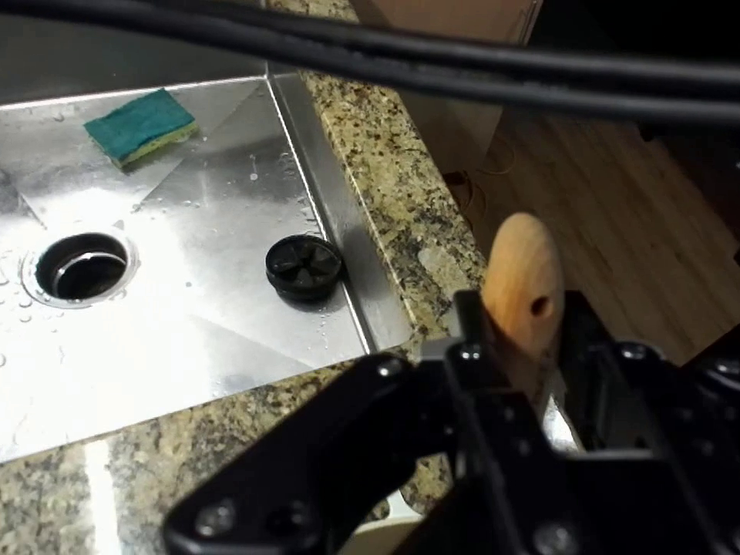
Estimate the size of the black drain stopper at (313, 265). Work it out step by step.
Real span ~ 8.5 cm
Opposite edges: (269, 283), (339, 255)
Span in the image = sqrt((339 - 269)**2 + (283 - 255)**2) = 75 px
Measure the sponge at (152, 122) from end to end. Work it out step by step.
Real span ~ 11.4 cm
Opposite edges: (100, 147), (184, 108)
Span in the image = sqrt((184 - 100)**2 + (147 - 108)**2) = 93 px
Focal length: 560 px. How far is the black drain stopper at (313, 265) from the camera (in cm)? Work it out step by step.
Distance = focal length * real span / span in the image = 560 * 8.5 / 75 = 63.5 cm
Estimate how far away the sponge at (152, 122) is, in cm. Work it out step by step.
Distance = focal length * real span / span in the image = 560 * 11.4 / 93 = 68.6 cm
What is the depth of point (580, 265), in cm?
163.9
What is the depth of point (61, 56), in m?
0.687
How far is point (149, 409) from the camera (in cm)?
55.7
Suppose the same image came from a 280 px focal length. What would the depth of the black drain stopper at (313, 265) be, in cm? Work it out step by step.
Distance = focal length * real span / span in the image = 280 * 8.5 / 75 = 31.7 cm
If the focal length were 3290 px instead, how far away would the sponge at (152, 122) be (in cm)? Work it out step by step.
Distance = focal length * real span / span in the image = 3290 * 11.4 / 93 = 403.3 cm
